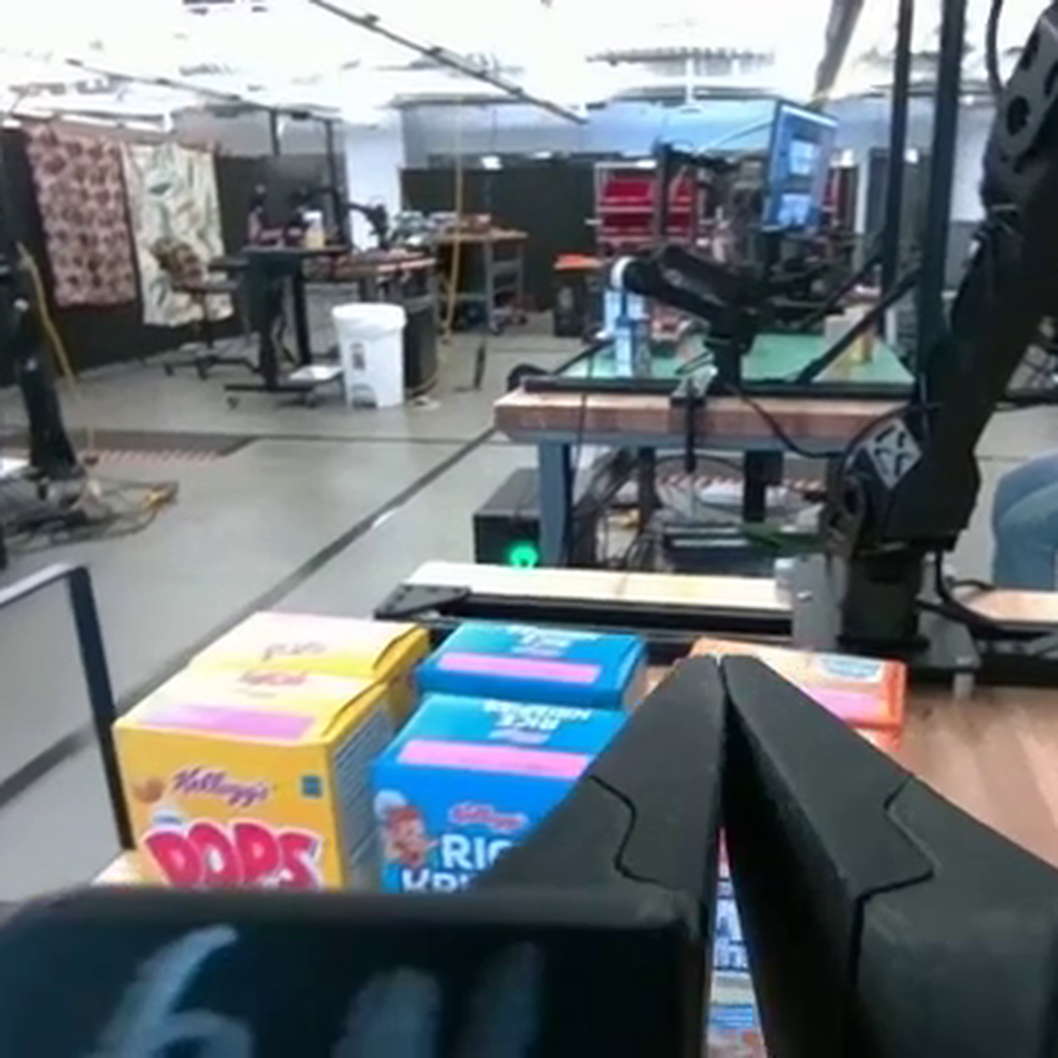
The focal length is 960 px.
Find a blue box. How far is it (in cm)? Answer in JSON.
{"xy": [512, 662], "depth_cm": 32.3}
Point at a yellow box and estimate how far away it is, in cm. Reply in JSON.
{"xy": [357, 648], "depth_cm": 33.1}
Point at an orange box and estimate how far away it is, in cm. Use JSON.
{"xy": [853, 686], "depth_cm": 30.4}
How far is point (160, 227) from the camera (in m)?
5.191
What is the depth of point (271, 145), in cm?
514.9
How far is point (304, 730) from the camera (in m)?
0.280
